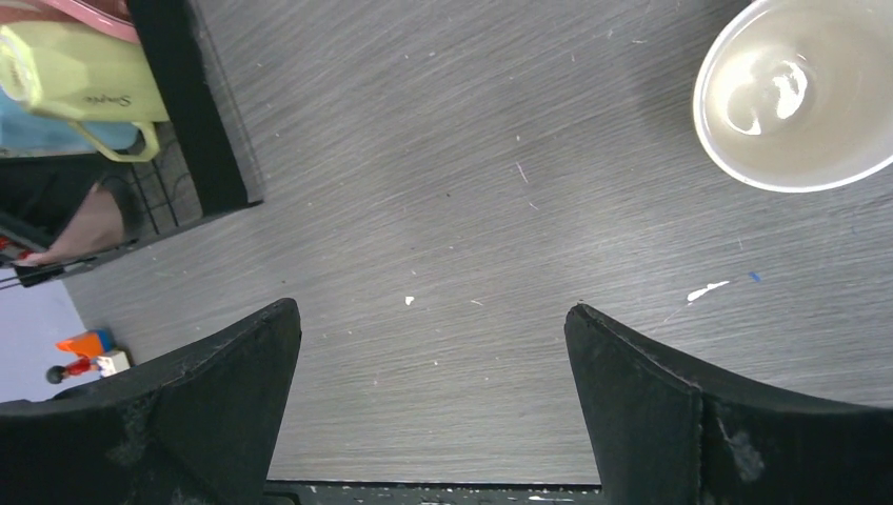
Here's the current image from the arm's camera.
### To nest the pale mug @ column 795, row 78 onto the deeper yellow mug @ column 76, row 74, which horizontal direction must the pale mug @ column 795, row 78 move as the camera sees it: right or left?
left

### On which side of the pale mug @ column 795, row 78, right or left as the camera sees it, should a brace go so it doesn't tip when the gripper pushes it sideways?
right

